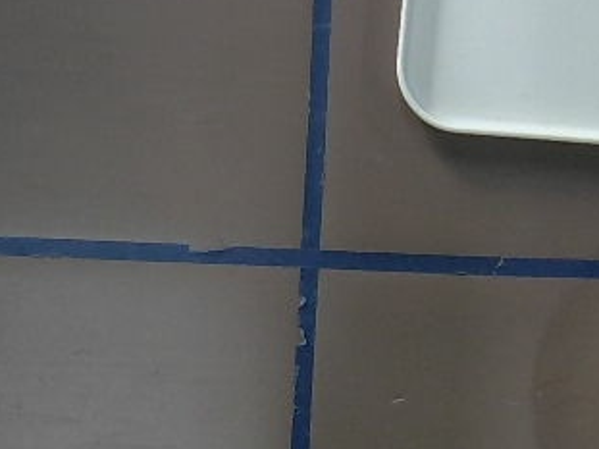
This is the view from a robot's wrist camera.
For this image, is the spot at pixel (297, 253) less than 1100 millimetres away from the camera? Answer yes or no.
Yes
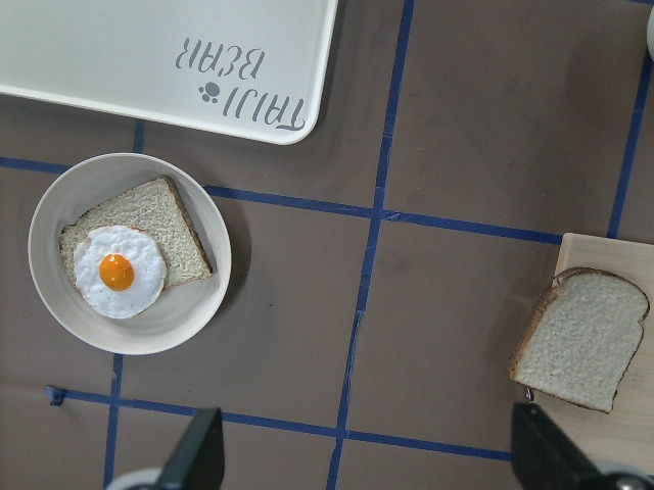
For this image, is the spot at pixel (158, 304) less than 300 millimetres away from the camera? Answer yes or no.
No
